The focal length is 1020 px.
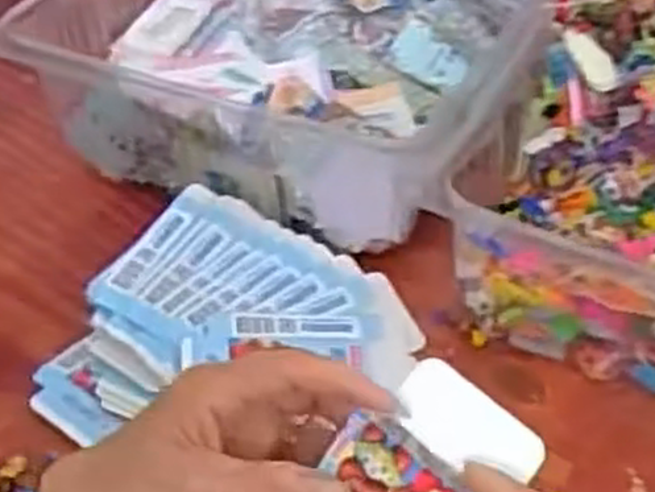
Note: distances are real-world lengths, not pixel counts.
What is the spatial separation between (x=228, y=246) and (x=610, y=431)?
289mm

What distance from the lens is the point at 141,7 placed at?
3.002 feet

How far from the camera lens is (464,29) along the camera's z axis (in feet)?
2.992

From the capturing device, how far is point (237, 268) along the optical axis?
706mm

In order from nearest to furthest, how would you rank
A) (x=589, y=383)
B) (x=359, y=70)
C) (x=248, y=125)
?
(x=589, y=383)
(x=248, y=125)
(x=359, y=70)

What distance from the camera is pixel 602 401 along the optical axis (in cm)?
67.4

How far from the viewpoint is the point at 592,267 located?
63.2 centimetres

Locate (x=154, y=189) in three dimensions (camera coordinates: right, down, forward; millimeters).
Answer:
(-135, -45, 830)

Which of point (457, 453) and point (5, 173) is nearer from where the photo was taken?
point (457, 453)

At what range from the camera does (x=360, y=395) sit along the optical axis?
1.330 ft

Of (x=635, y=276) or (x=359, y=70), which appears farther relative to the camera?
(x=359, y=70)

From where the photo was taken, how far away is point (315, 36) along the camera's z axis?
870mm

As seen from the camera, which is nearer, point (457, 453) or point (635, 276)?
point (457, 453)

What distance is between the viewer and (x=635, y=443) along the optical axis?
25.24 inches

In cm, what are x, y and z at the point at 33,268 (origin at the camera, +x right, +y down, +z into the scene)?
(-21.1, 1.7, 76.7)

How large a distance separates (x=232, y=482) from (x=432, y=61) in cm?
54.2

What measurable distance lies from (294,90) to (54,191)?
0.209 metres

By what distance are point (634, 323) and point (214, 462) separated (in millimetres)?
340

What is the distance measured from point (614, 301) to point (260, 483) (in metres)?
0.320

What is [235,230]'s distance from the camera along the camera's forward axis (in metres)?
0.730

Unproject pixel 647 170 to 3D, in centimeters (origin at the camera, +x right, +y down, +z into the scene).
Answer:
(23.1, -5.4, 71.8)

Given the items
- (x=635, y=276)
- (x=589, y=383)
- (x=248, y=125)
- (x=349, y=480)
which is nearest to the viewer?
(x=349, y=480)

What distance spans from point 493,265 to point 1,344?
33.3cm
